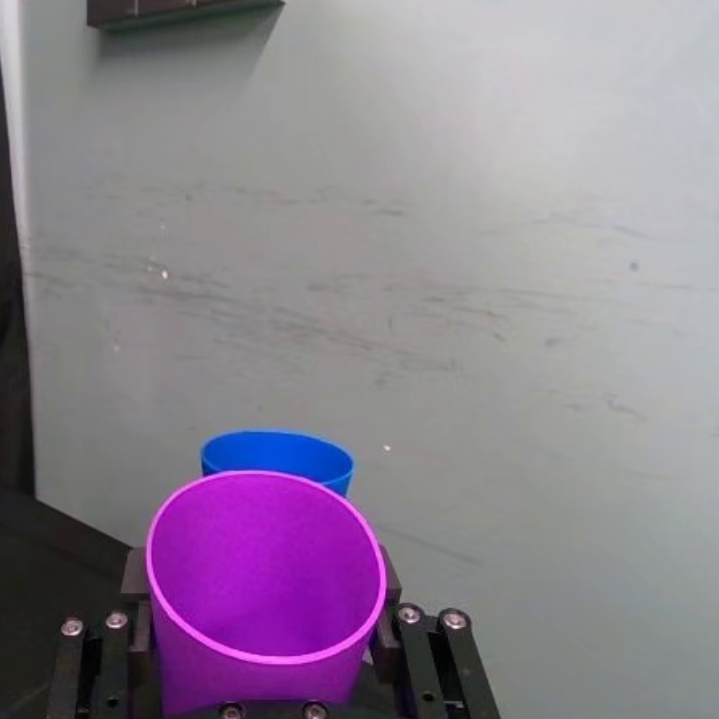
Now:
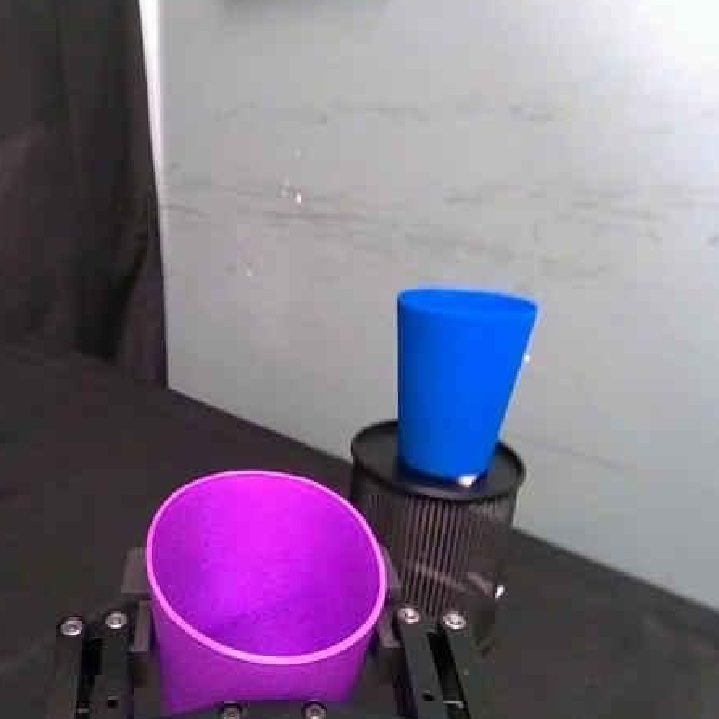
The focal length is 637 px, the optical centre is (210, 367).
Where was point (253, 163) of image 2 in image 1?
[119, 236]
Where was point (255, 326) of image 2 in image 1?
[123, 403]
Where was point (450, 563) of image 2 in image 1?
out of view
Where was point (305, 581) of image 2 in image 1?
moved
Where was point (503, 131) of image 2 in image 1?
[359, 222]
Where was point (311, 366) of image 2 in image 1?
[180, 448]
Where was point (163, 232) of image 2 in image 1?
[28, 301]
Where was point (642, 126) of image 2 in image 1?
[484, 228]
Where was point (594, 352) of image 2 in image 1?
[450, 445]
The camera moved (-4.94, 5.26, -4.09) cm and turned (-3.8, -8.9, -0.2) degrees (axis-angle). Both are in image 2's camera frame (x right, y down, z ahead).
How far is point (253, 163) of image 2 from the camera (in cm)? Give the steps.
Match in image 1: (119, 236)
Lens distortion: small
Corrected for the turn = (119, 236) rotated by (3.8, 8.9, 0.2) degrees = (218, 193)
Parallax in x = 218 − 253 = -35 px
Pixels from centre = 218 − 210 = 8 px
Depth = (focal length × move right − pixels from centre × move ahead) ÷ parallax = (637 × (-4.94) − 8 × (-4.09)) ÷ (-35) = (-3146.78 − (-32.72)) ÷ (-35) = -3114.06 ÷ (-35) = 89.0 cm
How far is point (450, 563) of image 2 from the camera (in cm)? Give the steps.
Match in image 1: out of view, so can't triangulate
Depth by eye ≈ 29.9 cm
